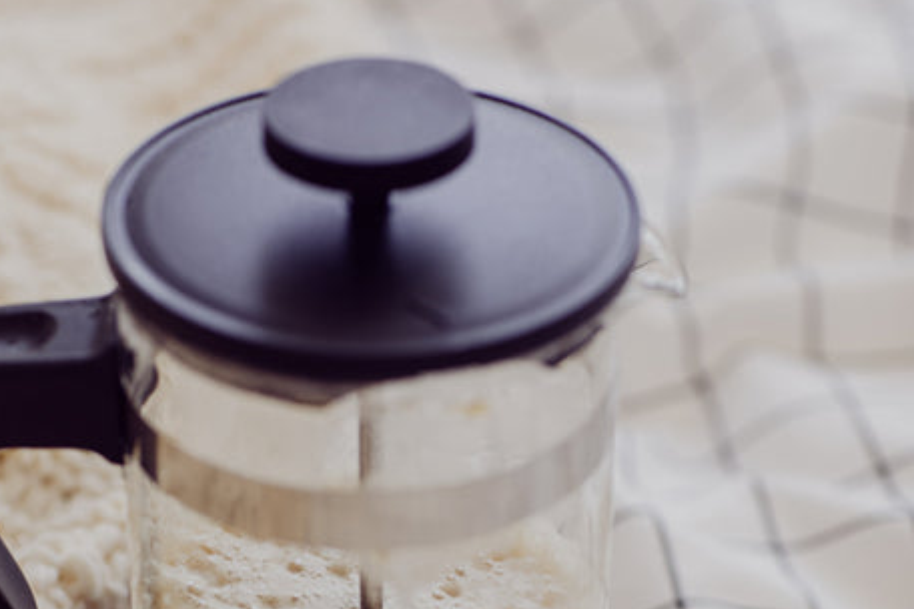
Operator: Depth of the french press located at column 335, row 603 from the viewer? Round it. Answer in a sentence.
Robot: In this image, the depth of the french press located at column 335, row 603 is roughly 54 cm.
Operator: Please compute the straight-line distance between the french press located at column 335, row 603 and the plunger rod located at column 365, row 471. Round it. Answer in a sentence.
Robot: Going straight from the french press located at column 335, row 603 to the plunger rod located at column 365, row 471 covers 4 cm.
Operator: For the log: distance between pixel column 281, row 317 and the black plastic lid located at column 369, row 227? Round it. Answer in a sentence.
Robot: Pixel column 281, row 317 and the black plastic lid located at column 369, row 227 sit about 3 cm from each other.
